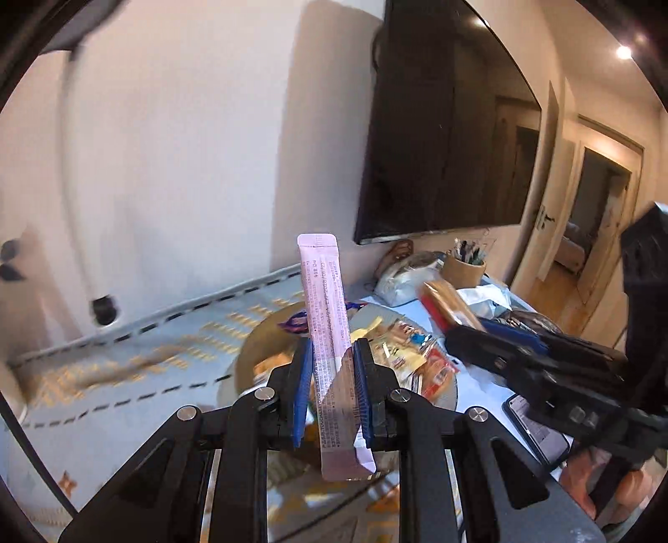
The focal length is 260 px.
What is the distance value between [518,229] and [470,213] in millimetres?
1072

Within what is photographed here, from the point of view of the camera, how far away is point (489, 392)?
1.089 ft

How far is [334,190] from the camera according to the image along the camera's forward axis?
0.420 meters

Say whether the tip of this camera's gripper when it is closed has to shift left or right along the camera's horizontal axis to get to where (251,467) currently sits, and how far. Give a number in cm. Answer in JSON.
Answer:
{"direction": "left", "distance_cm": 1.9}

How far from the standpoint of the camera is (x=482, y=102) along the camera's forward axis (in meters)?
0.372

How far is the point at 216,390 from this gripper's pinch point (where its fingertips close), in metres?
0.250

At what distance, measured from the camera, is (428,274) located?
515 mm

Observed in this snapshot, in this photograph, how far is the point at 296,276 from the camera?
412mm

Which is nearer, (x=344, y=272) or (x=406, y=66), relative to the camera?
(x=406, y=66)

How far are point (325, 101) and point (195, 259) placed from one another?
30.9cm

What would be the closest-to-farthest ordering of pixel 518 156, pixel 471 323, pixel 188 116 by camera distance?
pixel 471 323 < pixel 188 116 < pixel 518 156

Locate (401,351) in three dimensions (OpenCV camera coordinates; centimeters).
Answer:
(8.4, 8.4, 28.6)

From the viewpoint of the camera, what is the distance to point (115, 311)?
0.227 metres

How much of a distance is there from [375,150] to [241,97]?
0.194m

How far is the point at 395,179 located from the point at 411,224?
94 mm

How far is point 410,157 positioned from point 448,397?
0.337 meters

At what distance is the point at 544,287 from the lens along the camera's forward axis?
7.150ft

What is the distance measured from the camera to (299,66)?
0.272m

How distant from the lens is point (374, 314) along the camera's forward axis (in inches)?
14.20

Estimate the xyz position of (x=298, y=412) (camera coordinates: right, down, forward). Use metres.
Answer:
(-0.010, 0.043, 0.074)

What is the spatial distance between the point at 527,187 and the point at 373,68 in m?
0.805

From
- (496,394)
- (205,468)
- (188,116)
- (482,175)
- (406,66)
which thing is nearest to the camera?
(205,468)

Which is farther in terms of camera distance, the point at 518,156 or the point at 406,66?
the point at 518,156

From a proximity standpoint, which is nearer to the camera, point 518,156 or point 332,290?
point 332,290

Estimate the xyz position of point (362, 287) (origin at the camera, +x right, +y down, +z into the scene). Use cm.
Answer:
(7.0, 1.7, 56.9)

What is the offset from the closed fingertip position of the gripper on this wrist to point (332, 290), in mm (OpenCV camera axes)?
(1, -29, 4)

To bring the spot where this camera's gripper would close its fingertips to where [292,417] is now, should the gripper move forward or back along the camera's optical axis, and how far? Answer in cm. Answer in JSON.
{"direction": "back", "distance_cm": 6.0}
